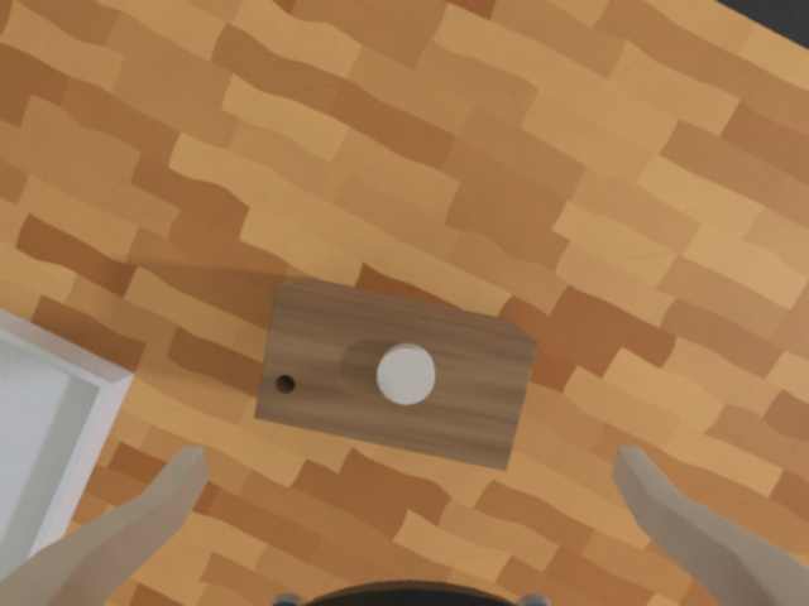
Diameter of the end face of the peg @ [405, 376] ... 1.9 centimetres
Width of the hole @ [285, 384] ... 0.7 centimetres
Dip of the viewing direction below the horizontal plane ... 83 degrees
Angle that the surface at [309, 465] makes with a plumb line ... 90 degrees
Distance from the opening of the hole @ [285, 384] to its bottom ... 1.1 centimetres
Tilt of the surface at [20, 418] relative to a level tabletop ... 0 degrees
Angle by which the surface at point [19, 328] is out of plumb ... 0 degrees
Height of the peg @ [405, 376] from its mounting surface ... 0.7 centimetres
